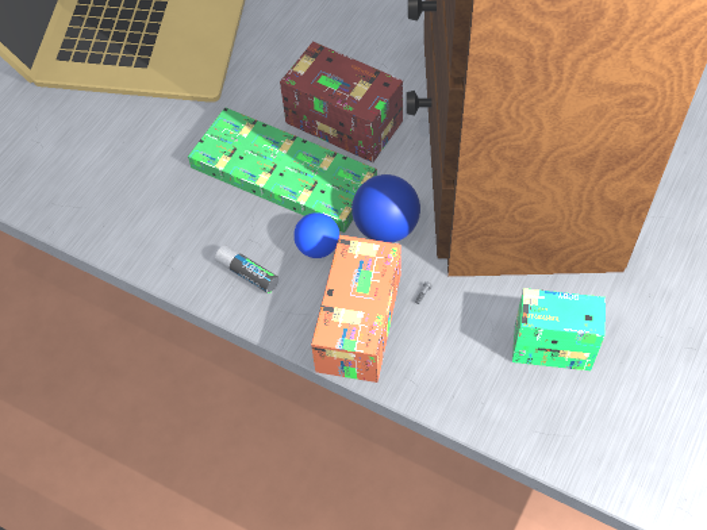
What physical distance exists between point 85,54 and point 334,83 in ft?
1.07

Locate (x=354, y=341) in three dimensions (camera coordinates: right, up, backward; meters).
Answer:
(0.001, -0.074, -0.961)

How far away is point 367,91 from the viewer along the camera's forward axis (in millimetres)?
1111

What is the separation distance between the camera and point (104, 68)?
4.009ft

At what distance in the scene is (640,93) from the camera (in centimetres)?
81.6

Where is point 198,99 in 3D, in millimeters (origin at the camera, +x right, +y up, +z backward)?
(-184, 197, -1201)

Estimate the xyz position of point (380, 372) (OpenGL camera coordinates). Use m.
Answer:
(0.028, -0.110, -1.014)

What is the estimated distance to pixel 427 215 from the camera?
3.646 feet

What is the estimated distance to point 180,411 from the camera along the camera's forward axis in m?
1.73

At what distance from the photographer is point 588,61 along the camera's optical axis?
30.81 inches

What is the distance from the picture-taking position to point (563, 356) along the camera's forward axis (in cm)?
98.6

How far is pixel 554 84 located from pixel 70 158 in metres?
0.61

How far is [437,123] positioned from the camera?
3.304 ft

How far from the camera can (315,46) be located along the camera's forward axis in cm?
114.7
